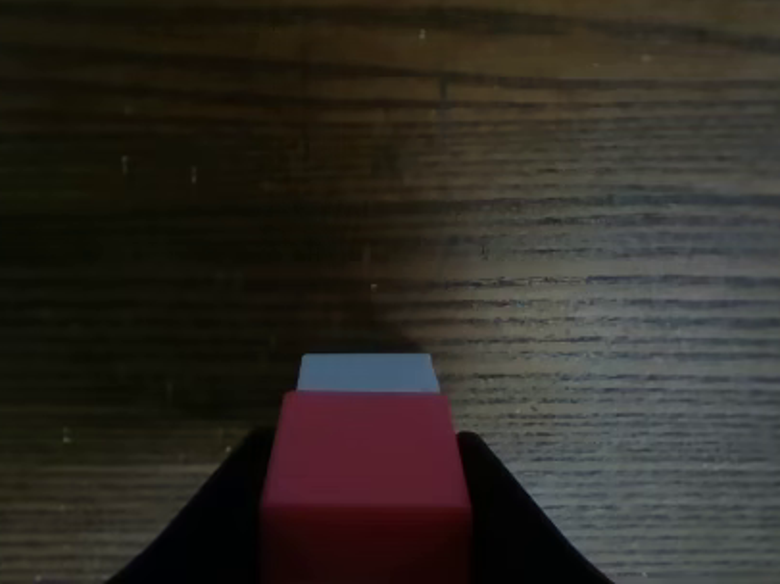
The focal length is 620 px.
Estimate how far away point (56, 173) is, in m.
0.117
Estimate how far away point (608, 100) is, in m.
0.117
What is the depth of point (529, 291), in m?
0.124
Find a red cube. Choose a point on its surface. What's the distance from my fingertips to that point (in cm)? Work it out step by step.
Where the fingertips would meet: pixel (358, 470), depth ≈ 9.6 cm
Red cube: pixel (364, 506), depth ≈ 7.4 cm
Ahead = object depth - fingertip depth = 7.4 - 9.6 = -2.2 cm
Right of the fingertips ≈ 0.1 cm
Down from the fingertips ≈ -0.4 cm
Total distance = √(ahead² + right² + down²) = √((-2.2)² + 0.1² + (-0.4)²) = 2.2 cm
